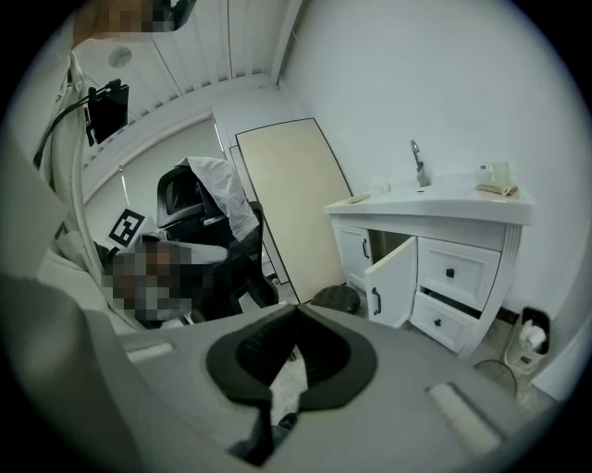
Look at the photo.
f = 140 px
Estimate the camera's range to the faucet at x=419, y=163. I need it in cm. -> around 56.1 centimetres
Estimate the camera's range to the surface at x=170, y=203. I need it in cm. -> around 37.6 centimetres
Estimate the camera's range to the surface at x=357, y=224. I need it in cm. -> around 74.0 centimetres
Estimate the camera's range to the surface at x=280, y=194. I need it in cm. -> around 123.2 centimetres
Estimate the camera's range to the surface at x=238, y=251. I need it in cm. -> around 62.2 centimetres
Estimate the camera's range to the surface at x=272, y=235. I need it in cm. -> around 120.6 centimetres
